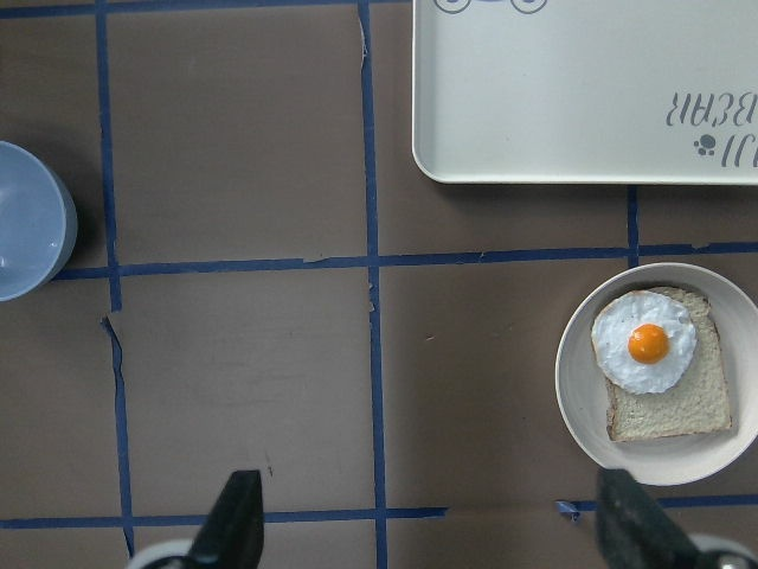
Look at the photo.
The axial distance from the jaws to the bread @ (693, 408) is 33 centimeters.
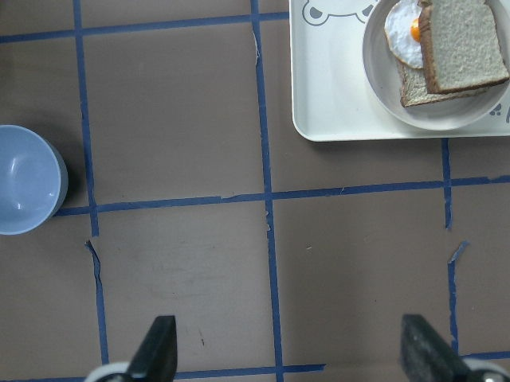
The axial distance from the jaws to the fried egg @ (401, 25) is 33 centimeters.
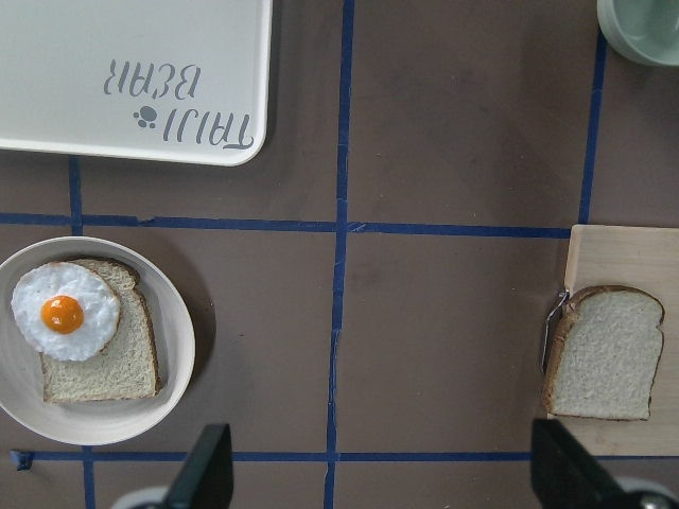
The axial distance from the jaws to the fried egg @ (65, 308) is 27 centimeters.
